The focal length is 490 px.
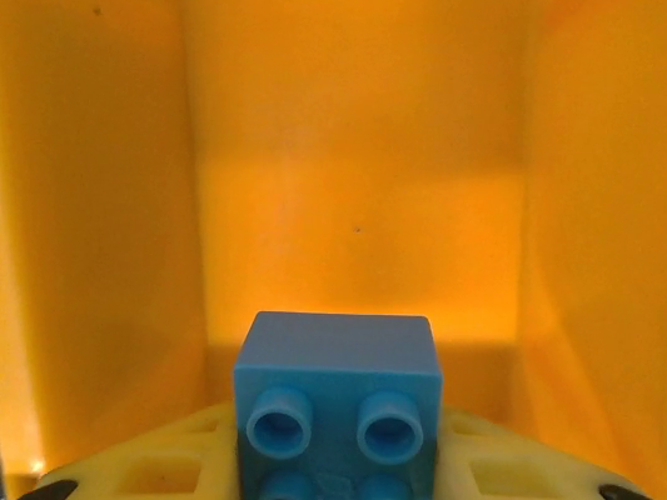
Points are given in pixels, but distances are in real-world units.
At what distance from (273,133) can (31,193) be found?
0.236 feet

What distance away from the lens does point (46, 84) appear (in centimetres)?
8.5

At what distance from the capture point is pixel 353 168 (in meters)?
0.141

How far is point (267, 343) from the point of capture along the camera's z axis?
0.268ft

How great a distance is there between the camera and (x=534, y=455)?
7.1 cm

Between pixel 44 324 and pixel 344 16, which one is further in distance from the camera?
pixel 344 16

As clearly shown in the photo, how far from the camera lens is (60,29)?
0.289 feet

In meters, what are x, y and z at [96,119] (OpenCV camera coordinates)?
(-0.048, -0.027, 0.099)

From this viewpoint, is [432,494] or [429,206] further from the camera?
[429,206]

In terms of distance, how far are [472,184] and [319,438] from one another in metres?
0.088

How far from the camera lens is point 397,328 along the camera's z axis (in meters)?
0.087

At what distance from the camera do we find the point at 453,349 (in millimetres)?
148

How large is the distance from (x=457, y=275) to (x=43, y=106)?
0.361ft

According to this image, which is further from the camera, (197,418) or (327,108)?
(327,108)

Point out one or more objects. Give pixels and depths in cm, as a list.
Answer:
- blue lego [338, 423]: 7.7 cm

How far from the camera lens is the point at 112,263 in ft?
0.339

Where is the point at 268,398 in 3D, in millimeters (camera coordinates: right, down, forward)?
(-10, 22, 74)

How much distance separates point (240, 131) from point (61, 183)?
61 mm
